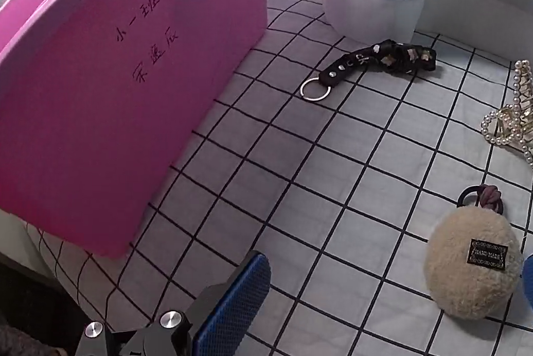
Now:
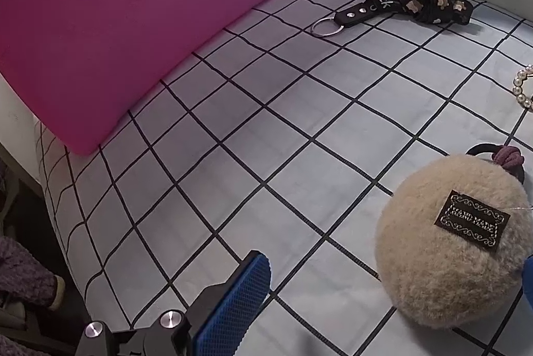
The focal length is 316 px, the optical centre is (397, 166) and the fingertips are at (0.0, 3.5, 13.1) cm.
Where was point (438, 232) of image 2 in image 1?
[470, 266]
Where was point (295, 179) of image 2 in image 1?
[344, 241]
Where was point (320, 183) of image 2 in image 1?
[363, 240]
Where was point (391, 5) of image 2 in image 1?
[367, 61]
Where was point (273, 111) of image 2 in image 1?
[301, 185]
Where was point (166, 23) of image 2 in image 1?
[169, 115]
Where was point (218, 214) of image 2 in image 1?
[293, 283]
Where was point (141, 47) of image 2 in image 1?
[151, 145]
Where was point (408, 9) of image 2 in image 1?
[382, 62]
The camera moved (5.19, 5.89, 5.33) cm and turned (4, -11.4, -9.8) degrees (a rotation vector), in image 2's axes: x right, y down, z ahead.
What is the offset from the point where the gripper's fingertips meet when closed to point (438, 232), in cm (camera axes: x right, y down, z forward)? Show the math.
In image 1: (470, 266)
Lens distortion: too large to triangulate
Depth ≈ 11.2 cm
Right of the camera = (x - centre x) * depth / focal length = (438 - 397) * 11.2 / 316 = 1.5 cm
Down from the camera = (y - centre y) * depth / focal length = (232 - 166) * 11.2 / 316 = 2.3 cm
Offset = (right, down, depth) - fingertips = (1.5, 2.3, 11.2) - (0.0, 3.5, 13.1) = (1.5, -1.2, -1.9) cm
Between the fingers? maybe
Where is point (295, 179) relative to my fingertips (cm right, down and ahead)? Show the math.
In image 1: (344, 241)
Lens distortion: small
With the camera's turn undone = (344, 241) rotated by (-4, 11.4, 9.8) degrees = (393, 258)
Disparity in x = 393 - 295 = 98 px
Pixels from centre = 393 - 397 = -4 px
Depth = (focal length * move right - pixels from centre * move ahead) / disparity = (316 * 5.19 - (-4) * 5.33) / 98 = (1640.04 - (-21.32)) / 98 = 1661.36 / 98 = 17.0 cm
Right of the camera = (x - centre x) * depth / focal length = (295 - 397) * 17.0 / 316 = -5.5 cm
Down from the camera = (y - centre y) * depth / focal length = (179 - 166) * 17.0 / 316 = 0.7 cm
Offset = (right, down, depth) - fingertips = (-5.5, 0.7, 17.0) - (0.0, 3.5, 13.1) = (-5.5, -2.8, 3.9) cm
Between the fingers? no
